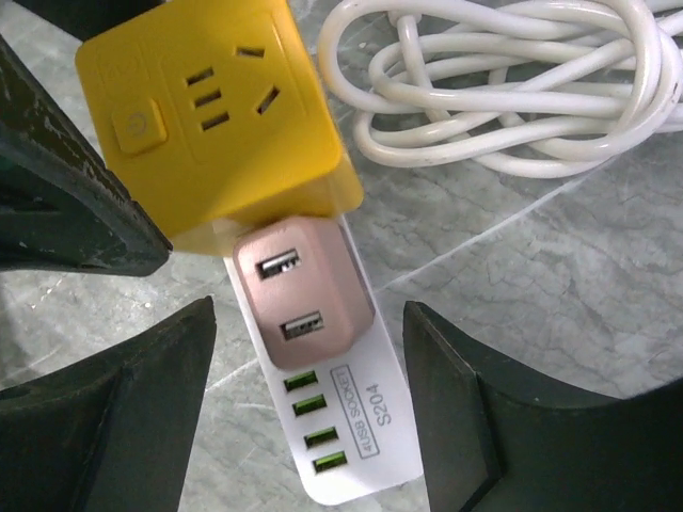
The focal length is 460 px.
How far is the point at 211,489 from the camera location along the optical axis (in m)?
0.202

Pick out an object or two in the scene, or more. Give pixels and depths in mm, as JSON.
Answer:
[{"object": "white power strip", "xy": [368, 428], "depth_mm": 167}, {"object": "pink USB adapter", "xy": [299, 293], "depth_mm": 122}]

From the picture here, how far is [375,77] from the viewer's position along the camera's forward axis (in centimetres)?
18.0

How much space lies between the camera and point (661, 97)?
15.9 centimetres

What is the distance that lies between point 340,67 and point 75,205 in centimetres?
15.1

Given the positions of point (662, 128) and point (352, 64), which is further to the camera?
point (352, 64)

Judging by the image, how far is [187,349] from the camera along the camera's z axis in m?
0.123

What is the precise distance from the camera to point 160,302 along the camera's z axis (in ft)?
0.680

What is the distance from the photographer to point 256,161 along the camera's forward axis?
0.367 feet

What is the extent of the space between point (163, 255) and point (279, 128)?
0.041 metres

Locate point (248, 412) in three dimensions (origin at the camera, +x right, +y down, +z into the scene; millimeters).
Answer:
(-41, 69, 202)

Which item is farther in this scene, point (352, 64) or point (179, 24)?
point (352, 64)

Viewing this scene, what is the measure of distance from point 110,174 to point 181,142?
0.030 m

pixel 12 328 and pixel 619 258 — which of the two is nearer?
pixel 619 258

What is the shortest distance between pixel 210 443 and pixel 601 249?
186 millimetres

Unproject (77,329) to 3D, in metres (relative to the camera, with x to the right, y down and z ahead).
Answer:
(-0.123, 0.034, 0.210)

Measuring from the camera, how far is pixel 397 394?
0.548 feet

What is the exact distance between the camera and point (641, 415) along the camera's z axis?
0.131ft
